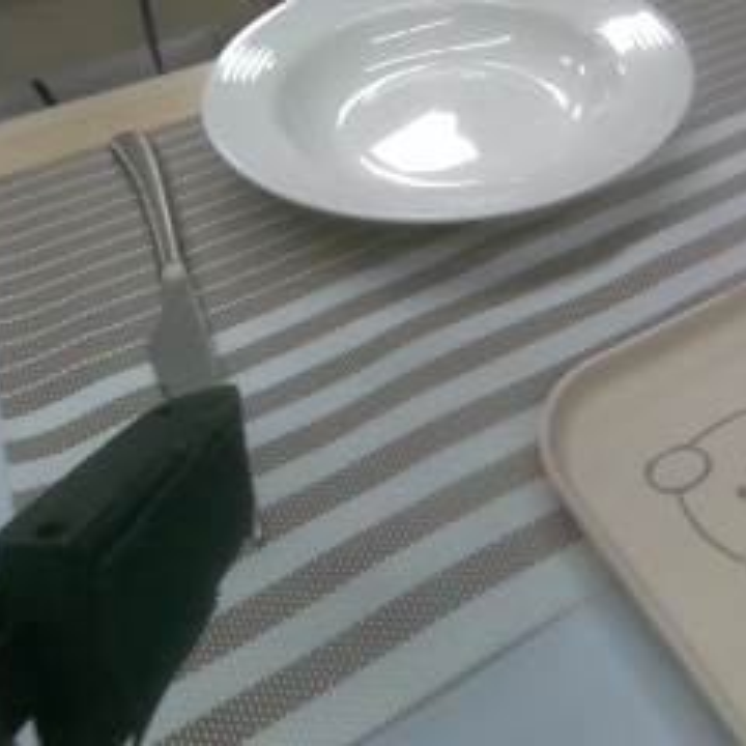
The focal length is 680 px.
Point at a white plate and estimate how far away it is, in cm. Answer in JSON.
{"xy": [421, 110], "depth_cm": 31.6}
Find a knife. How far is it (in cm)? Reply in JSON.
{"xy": [181, 352], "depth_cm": 24.0}
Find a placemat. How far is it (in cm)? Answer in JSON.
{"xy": [402, 334], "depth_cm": 24.3}
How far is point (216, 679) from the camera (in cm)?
17.4
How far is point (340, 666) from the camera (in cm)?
17.5
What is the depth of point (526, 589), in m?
0.185
